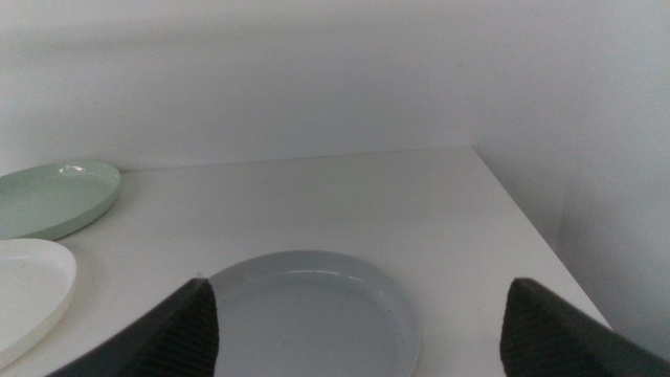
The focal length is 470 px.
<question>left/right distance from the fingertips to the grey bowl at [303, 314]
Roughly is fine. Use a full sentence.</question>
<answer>The TCP must translate sideways to align with the grey bowl at [303, 314], by 3 cm left.</answer>
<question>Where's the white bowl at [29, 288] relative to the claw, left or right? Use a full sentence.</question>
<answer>Relative to the gripper, the white bowl at [29, 288] is on the left.</answer>
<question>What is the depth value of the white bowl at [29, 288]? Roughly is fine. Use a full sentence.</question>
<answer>Relative to the camera, the white bowl at [29, 288] sits at a depth of 42 cm.</answer>
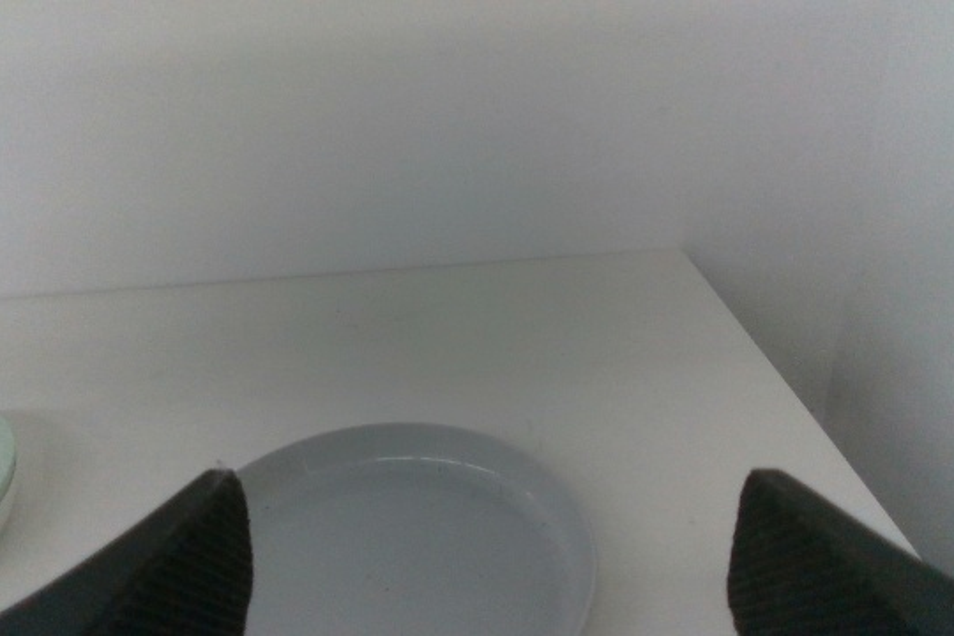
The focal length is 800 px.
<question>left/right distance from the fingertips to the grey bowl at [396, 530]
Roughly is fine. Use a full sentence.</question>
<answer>The TCP must translate sideways to align with the grey bowl at [396, 530], by 3 cm left.</answer>
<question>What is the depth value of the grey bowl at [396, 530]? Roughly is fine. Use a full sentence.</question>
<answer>Relative to the camera, the grey bowl at [396, 530] sits at a depth of 37 cm.</answer>
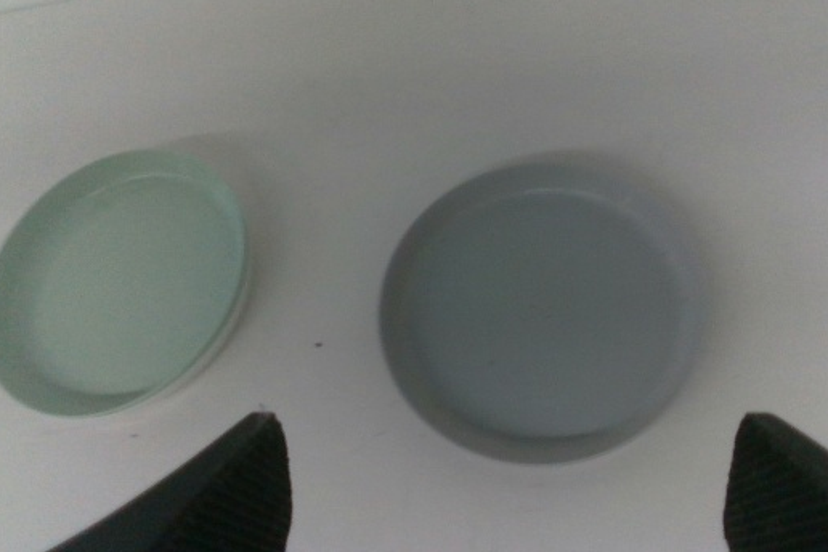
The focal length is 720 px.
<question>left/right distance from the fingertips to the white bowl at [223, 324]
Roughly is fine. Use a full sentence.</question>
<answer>The TCP must translate sideways to align with the white bowl, by 16 cm left.</answer>
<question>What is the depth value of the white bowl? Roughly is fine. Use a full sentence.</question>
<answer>Relative to the camera, the white bowl sits at a depth of 45 cm.</answer>
